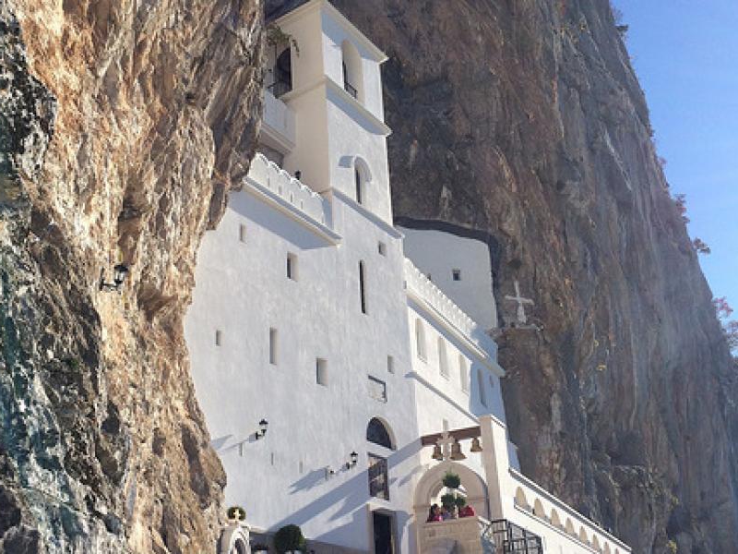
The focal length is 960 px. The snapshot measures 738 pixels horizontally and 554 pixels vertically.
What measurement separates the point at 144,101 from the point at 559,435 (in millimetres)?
23958

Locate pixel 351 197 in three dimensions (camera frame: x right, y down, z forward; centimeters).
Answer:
(-48, -226, 2715)

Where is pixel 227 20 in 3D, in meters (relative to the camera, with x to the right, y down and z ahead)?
(-2.81, -5.07, 18.97)

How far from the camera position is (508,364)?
3565 centimetres

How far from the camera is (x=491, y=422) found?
26.4m

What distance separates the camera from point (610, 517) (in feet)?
125

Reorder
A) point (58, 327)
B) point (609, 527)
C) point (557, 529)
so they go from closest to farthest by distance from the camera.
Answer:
point (58, 327) < point (557, 529) < point (609, 527)

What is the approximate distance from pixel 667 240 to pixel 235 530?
43.6m

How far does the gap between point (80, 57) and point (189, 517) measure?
725 cm

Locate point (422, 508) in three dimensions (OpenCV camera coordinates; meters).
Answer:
(1.43, 6.11, 25.36)

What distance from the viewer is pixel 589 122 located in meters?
46.2

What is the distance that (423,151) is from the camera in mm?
37491

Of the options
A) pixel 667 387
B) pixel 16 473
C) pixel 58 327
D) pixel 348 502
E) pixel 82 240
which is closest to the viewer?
pixel 16 473

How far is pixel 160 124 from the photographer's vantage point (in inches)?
646

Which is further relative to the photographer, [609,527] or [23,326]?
[609,527]

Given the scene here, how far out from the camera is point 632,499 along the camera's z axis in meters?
39.8

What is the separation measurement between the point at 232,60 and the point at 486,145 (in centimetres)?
2025

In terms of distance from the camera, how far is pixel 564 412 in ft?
118

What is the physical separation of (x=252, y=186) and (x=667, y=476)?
3056cm

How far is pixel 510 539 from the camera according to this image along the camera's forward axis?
2432cm

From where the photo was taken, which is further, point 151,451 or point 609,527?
point 609,527

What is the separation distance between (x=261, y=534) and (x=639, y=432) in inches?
1087

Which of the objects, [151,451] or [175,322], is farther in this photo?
[175,322]
